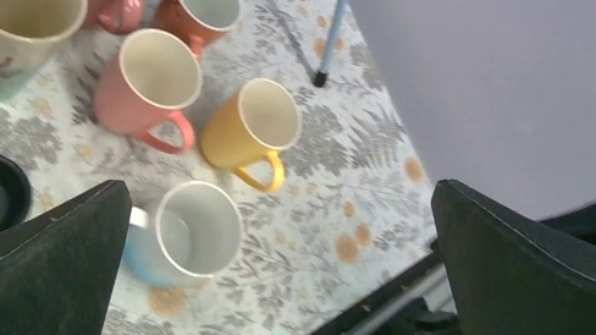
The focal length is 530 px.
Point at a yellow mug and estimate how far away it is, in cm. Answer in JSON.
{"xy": [241, 119], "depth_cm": 52.9}
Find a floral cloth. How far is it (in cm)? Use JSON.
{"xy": [341, 229], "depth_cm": 69.8}
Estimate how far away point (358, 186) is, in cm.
75.1
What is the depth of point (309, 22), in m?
0.82
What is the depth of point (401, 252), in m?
0.76
